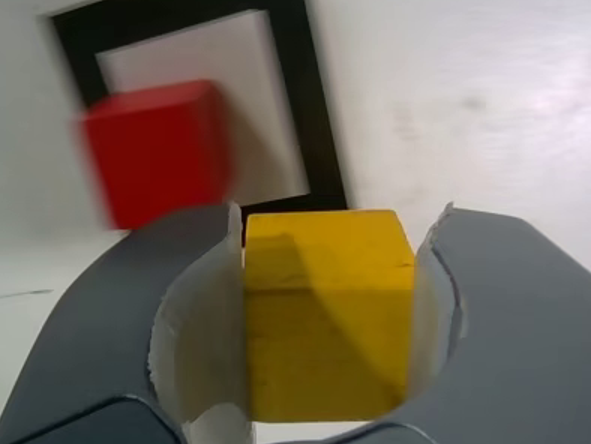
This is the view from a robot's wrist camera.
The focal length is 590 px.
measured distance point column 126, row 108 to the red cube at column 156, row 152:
0.02 m
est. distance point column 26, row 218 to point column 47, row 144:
0.04 m
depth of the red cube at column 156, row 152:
0.19 m
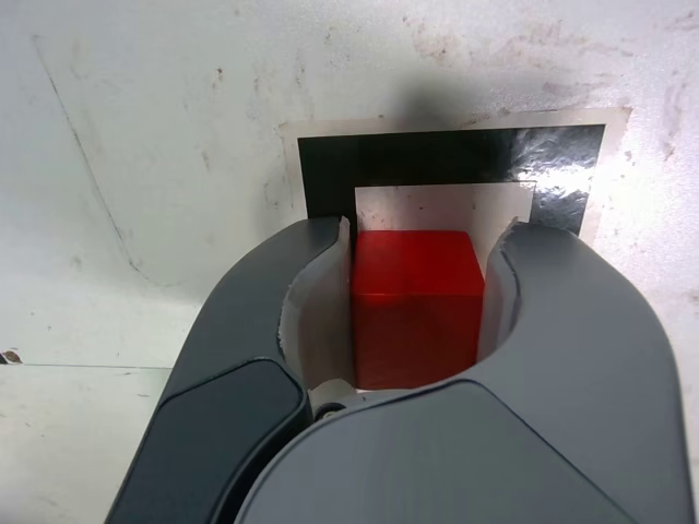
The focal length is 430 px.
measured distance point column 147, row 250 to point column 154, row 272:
0.01 m
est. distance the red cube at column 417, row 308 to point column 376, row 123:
0.06 m
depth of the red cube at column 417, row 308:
0.12 m
